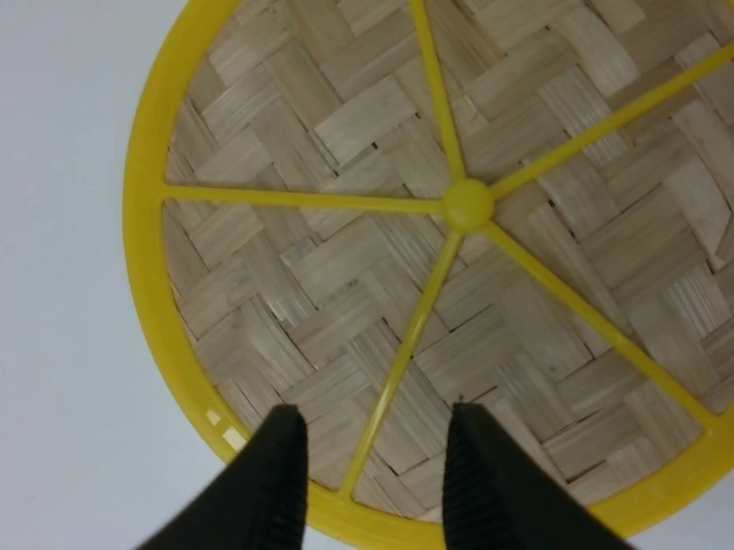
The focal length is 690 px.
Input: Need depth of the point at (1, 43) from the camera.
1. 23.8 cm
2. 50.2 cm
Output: 1
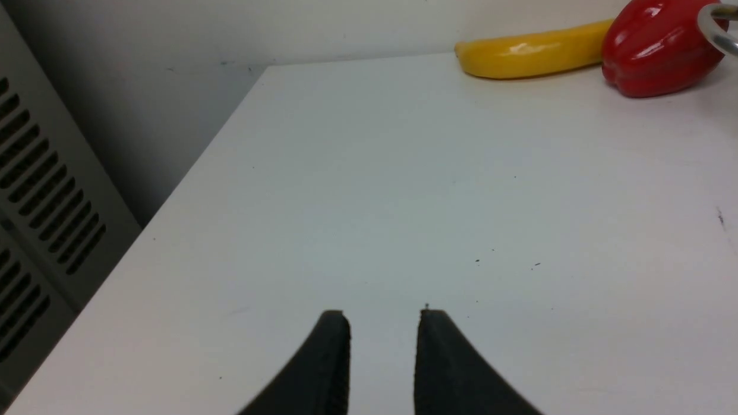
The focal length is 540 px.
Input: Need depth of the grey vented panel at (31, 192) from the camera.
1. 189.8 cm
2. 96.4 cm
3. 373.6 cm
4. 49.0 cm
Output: 4
